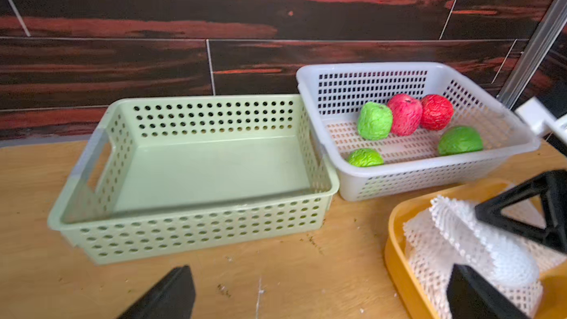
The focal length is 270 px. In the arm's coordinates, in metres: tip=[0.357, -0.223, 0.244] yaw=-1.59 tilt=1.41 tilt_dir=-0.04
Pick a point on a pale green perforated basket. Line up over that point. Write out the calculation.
Pale green perforated basket: pixel (187, 233)
Going straight down, the gripper lands: below the image
Offset right in the image ≈ -0.118 m
Offset up in the image ≈ 0.131 m
Image right, in the arm's axes = (cos(yaw), sin(yaw)) = (cos(-1.59), sin(-1.59)) = (-0.019, -1.000)
Image up, in the arm's axes = (-sin(yaw), cos(yaw)) = (1.000, -0.019)
Move = offset right × image right + offset up × image up = -0.118 × (-0.019, -1.000) + 0.131 × (1.000, -0.019) = (0.133, 0.116) m
Goal = tip + move = (0.357, -0.223) + (0.133, 0.116) = (0.490, -0.107) m
Distance to move = √(0.133² + 0.116²) = 0.176 m
Lined up to begin with (within 0.02 m)? 0.176 ≥ 0.02, so no
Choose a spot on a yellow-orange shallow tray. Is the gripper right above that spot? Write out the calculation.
Yellow-orange shallow tray: pixel (396, 258)
Going straight down, the gripper lands: below the image
Offset right in the image ≈ 0.115 m
Offset up in the image ≈ 0.117 m
Image right, in the arm's axes = (cos(yaw), sin(yaw)) = (cos(-1.59), sin(-1.59)) = (-0.019, -1.000)
Image up, in the arm's axes = (-sin(yaw), cos(yaw)) = (1.000, -0.019)
Move = offset right × image right + offset up × image up = 0.115 × (-0.019, -1.000) + 0.117 × (1.000, -0.019) = (0.115, -0.117) m
Goal = tip + move = (0.357, -0.223) + (0.115, -0.117) = (0.472, -0.340) m
Distance to move = √(0.115² + (-0.117)²) = 0.164 m
Lined up (within 0.02 m)? 0.164 ≥ 0.02, so no
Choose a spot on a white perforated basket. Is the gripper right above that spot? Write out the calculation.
White perforated basket: pixel (422, 181)
Going straight down, the gripper lands: below the image
Offset right in the image ≈ 0.192 m
Offset up in the image ≈ 0.246 m
Image right, in the arm's axes = (cos(yaw), sin(yaw)) = (cos(-1.59), sin(-1.59)) = (-0.019, -1.000)
Image up, in the arm's axes = (-sin(yaw), cos(yaw)) = (1.000, -0.019)
Move = offset right × image right + offset up × image up = 0.192 × (-0.019, -1.000) + 0.246 × (1.000, -0.019) = (0.242, -0.197) m
Goal = tip + move = (0.357, -0.223) + (0.242, -0.197) = (0.599, -0.420) m
Distance to move = √(0.242² + (-0.197)²) = 0.312 m
Lined up (within 0.02 m)? 0.312 ≥ 0.02, so no
